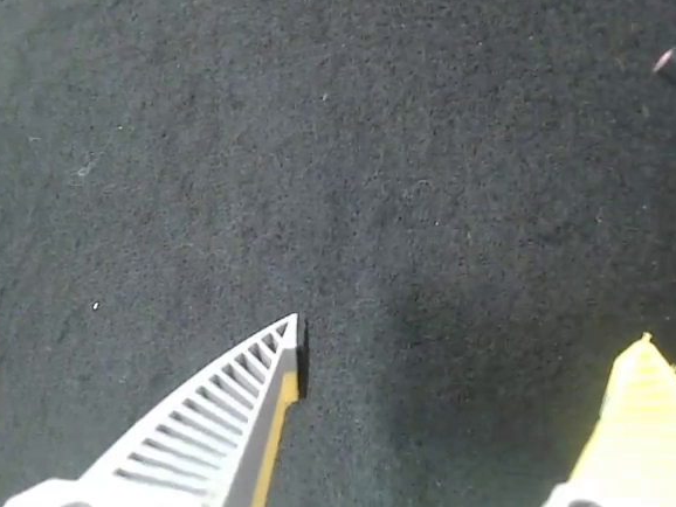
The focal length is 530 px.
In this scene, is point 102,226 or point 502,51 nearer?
point 502,51

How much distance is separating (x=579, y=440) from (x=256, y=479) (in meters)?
0.083

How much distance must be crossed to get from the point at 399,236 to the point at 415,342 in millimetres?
30

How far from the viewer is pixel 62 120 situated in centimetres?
19.9

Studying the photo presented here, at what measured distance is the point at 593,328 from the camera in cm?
13.5

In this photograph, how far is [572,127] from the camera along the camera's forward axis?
0.145 meters

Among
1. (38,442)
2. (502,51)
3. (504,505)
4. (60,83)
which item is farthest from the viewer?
(60,83)

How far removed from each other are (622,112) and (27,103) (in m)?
0.207

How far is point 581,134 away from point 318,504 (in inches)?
4.83

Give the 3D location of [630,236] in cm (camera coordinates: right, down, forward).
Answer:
(7.4, -0.4, 13.6)

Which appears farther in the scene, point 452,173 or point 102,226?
point 102,226

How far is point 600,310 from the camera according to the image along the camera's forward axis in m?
0.135

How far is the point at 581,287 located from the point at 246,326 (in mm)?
95

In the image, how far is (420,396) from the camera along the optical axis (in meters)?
0.144

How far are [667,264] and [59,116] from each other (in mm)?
205

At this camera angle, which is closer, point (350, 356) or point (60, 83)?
point (350, 356)

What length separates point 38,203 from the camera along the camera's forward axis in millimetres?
195

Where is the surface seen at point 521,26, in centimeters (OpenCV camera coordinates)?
(5.3, -6.5, 15.4)

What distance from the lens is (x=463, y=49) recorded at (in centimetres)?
15.8

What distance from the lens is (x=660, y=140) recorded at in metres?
0.138

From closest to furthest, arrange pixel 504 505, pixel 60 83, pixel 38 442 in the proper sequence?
pixel 504 505, pixel 38 442, pixel 60 83

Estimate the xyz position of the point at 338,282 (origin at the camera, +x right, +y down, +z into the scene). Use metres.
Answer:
(0.000, 0.008, 0.156)

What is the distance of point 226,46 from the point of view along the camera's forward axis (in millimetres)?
183
